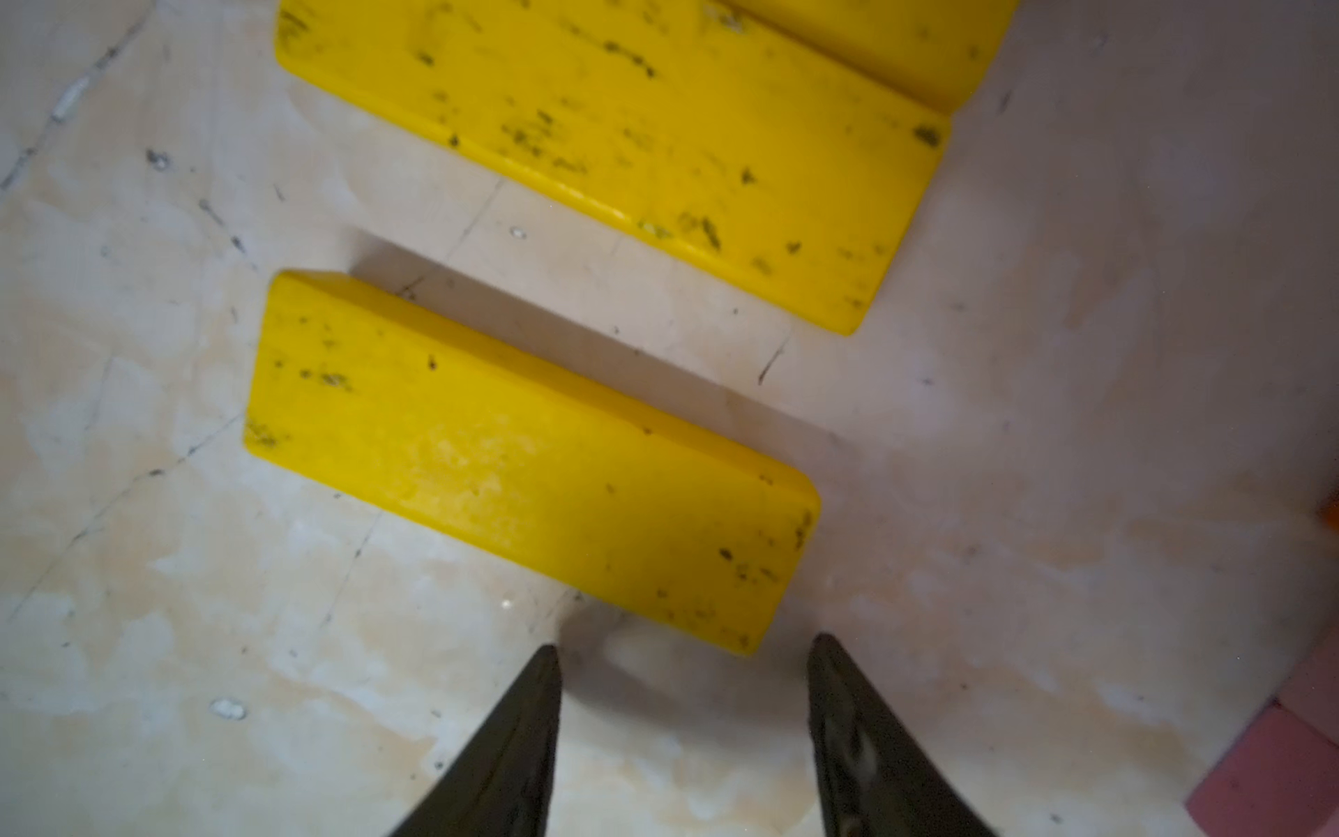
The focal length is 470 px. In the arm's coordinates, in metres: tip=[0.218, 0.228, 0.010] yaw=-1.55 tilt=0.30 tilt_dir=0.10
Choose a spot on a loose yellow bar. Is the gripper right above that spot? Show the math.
Loose yellow bar: at (528, 464)
Spot straight below the gripper: (675, 663)
Error right in the picture ~ -0.024 m
Error up in the picture ~ 0.045 m
Picture right, in the arm's axes = (cos(yaw), sin(yaw)) = (cos(-1.55), sin(-1.55)) = (0.021, -1.000)
Picture up, in the arm's axes = (-sin(yaw), cos(yaw)) = (1.000, 0.021)
Move = error right * picture right + error up * picture up = -0.024 * (0.021, -1.000) + 0.045 * (1.000, 0.021) = (0.044, 0.025) m
Goal = tip + move = (0.218, 0.228) + (0.044, 0.025) = (0.262, 0.253) m
Distance to move = sqrt(0.044**2 + 0.025**2) = 0.051 m
Lined up (within 0.02 m)? 0.051 >= 0.02, so no
